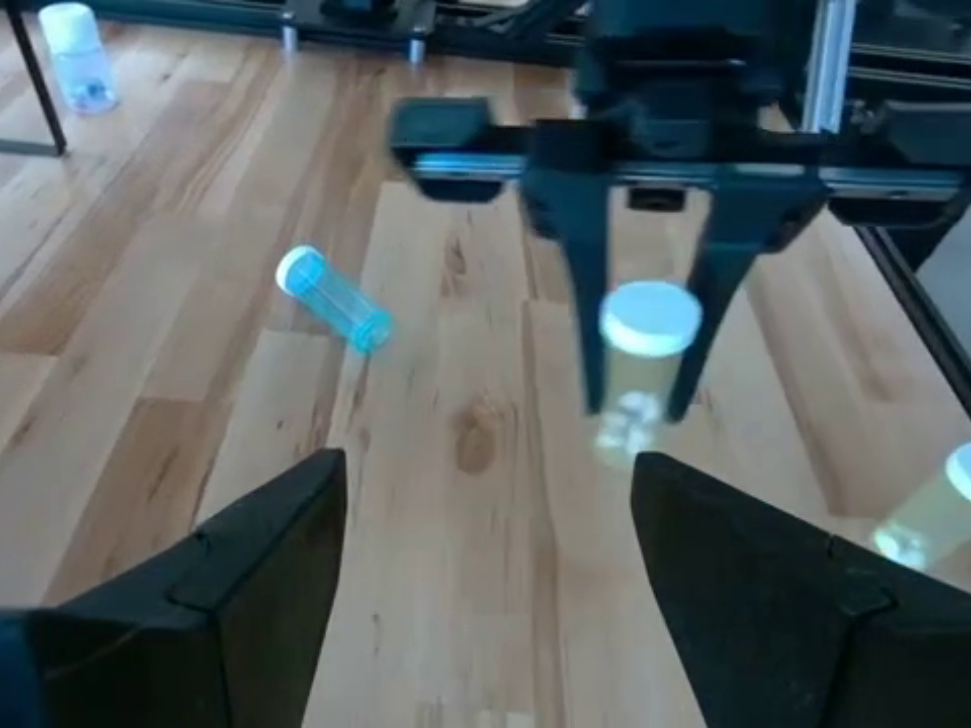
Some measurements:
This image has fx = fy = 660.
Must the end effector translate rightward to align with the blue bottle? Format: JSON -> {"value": false}
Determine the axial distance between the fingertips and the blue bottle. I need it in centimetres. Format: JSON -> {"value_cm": 22.1}
